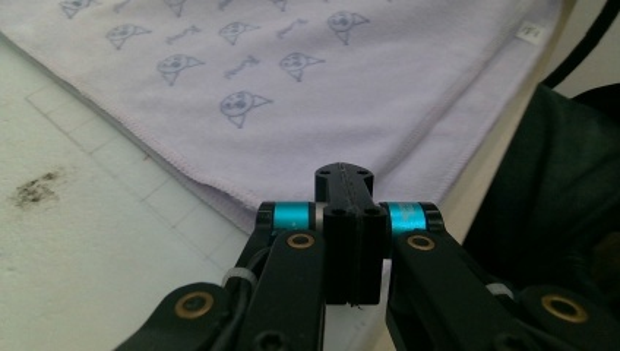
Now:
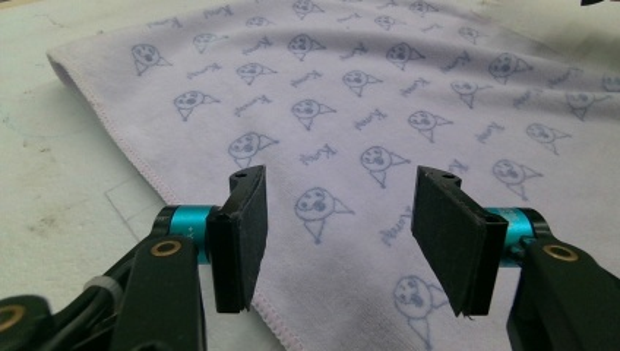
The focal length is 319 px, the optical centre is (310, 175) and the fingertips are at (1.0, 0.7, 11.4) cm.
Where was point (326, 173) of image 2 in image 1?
[249, 78]
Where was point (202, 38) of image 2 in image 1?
out of view
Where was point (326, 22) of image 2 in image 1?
out of view
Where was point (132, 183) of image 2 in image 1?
[50, 88]
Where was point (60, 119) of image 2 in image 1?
out of view
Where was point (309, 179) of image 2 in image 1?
[233, 84]
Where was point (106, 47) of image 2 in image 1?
out of view
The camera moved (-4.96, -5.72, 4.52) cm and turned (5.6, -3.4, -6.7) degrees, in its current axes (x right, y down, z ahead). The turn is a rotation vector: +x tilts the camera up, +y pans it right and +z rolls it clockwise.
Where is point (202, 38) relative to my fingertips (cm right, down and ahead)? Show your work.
Match in image 1: out of view, so can't triangulate
Depth ≈ 26.4 cm
Right of the camera = (x − centre x) × depth / focal length = (202 − 310) × 26.4 / 319 = -8.9 cm
Down from the camera = (y − centre y) × depth / focal length = (38 − 175) × 26.4 / 319 = -11.3 cm
From the fingertips = (right, down, depth) − fingertips = (-8.9, -11.3, 26.4) − (1.0, 0.7, 11.4) = (-9.9, -12.0, 15.0) cm
Would closing now pinch that exact spot? no
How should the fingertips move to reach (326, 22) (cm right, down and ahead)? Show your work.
Match in image 1: out of view, so can't triangulate
Depth ≈ 31.2 cm
Right of the camera = (x − centre x) × depth / focal length = (326 − 310) × 31.2 / 319 = 1.6 cm
Down from the camera = (y − centre y) × depth / focal length = (22 − 175) × 31.2 / 319 = -15.0 cm
From the fingertips = (right, down, depth) − fingertips = (1.6, -15.0, 31.2) − (1.0, 0.7, 11.4) = (0.6, -15.7, 19.8) cm
Would closing now pinch that exact spot? no
